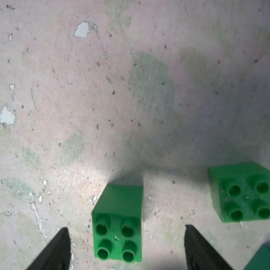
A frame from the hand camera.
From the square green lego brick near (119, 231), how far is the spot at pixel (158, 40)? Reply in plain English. ~124 mm
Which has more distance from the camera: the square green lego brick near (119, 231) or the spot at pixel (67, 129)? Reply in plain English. The spot at pixel (67, 129) is the more distant one.
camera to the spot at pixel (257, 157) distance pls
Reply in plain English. Close to 130 mm.
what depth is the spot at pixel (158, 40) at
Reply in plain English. About 122 mm from the camera.
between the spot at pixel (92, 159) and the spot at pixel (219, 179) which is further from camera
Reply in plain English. The more distant is the spot at pixel (92, 159).
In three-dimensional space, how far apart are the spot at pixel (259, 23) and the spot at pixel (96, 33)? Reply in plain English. approx 109 mm
